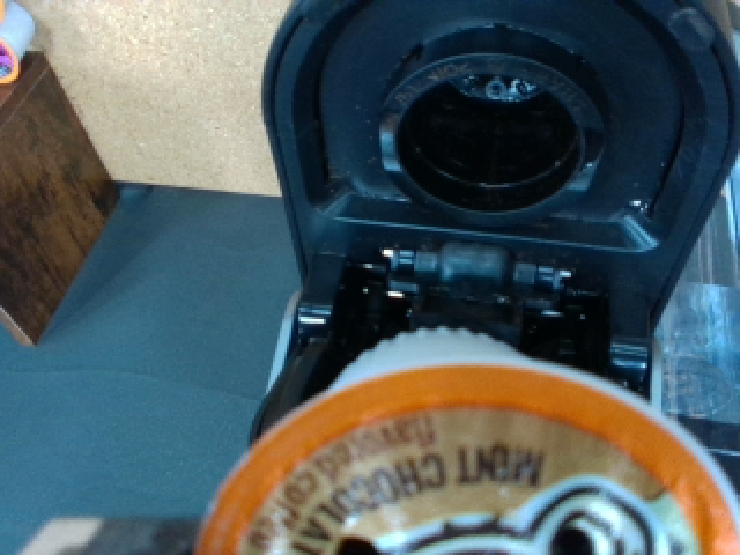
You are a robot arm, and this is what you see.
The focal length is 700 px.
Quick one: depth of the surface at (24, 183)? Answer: approx. 54.4 cm
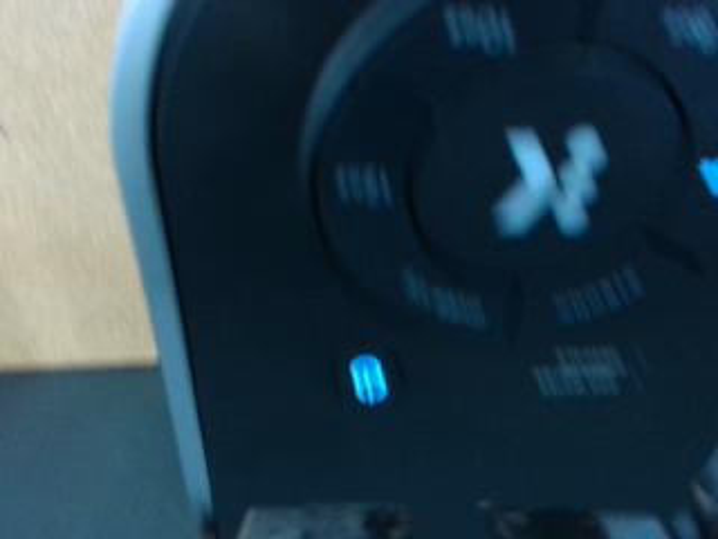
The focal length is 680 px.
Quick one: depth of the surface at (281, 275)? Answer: approx. 11.1 cm
